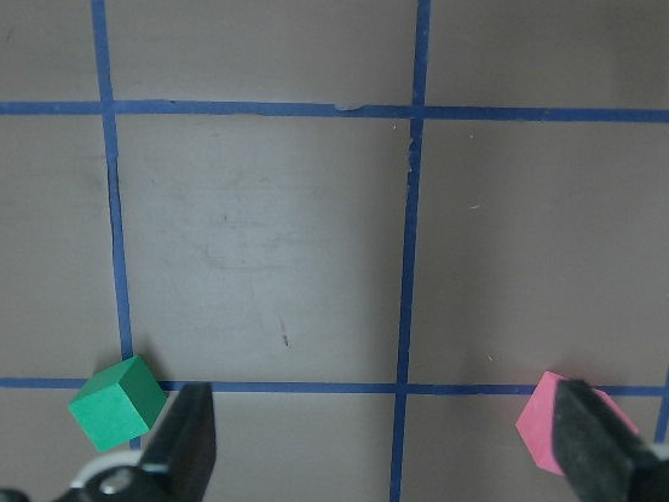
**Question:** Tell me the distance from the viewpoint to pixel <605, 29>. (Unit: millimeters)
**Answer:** 418 mm

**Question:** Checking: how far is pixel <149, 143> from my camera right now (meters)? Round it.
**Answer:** 0.44 m

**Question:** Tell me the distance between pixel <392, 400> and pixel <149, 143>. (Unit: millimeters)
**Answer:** 295 mm

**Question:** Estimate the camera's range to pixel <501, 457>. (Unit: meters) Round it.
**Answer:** 0.51 m

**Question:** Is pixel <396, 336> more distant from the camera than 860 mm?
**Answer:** no

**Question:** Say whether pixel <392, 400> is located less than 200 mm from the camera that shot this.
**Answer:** no

